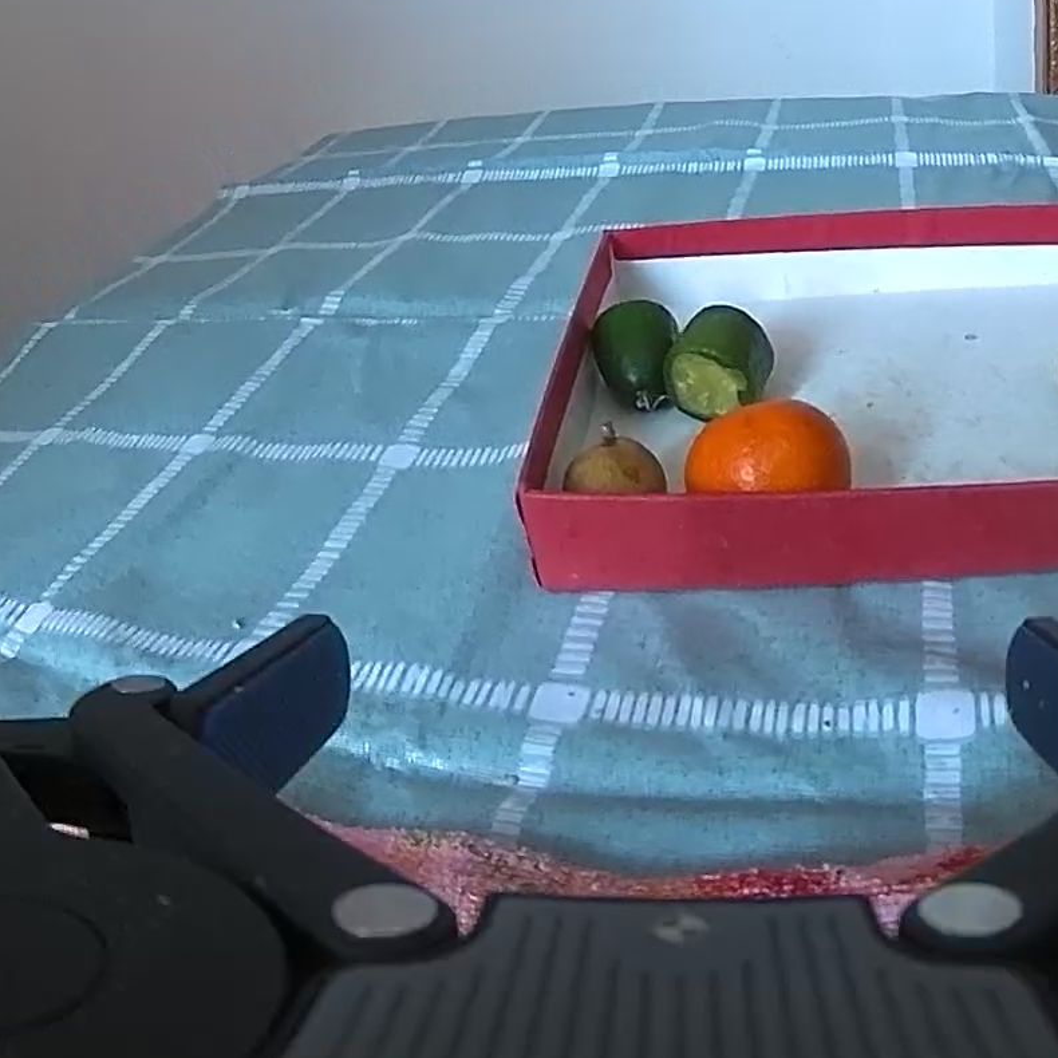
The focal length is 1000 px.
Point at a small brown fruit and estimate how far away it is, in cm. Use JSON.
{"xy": [614, 469], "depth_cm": 27.1}
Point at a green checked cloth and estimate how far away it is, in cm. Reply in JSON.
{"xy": [172, 419], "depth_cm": 37.5}
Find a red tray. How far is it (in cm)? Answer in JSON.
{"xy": [1026, 533], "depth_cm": 24.5}
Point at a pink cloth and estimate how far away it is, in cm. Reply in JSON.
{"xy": [465, 867], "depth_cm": 17.7}
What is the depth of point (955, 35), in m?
0.954
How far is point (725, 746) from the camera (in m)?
0.215
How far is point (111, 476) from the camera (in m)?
0.338
